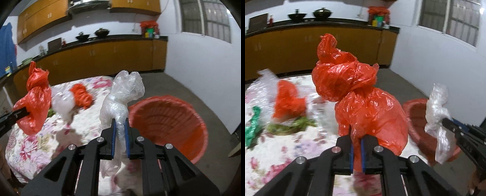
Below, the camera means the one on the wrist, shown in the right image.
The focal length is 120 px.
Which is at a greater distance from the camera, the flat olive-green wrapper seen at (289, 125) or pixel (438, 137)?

the flat olive-green wrapper seen at (289, 125)

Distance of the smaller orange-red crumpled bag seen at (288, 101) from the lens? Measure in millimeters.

230 millimeters

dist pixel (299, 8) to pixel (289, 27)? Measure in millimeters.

661 millimeters

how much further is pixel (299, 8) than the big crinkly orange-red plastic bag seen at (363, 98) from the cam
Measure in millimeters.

1155 millimeters

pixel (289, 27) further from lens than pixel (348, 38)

no

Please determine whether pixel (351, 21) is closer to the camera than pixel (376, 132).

no

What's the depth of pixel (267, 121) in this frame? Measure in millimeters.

211 millimeters

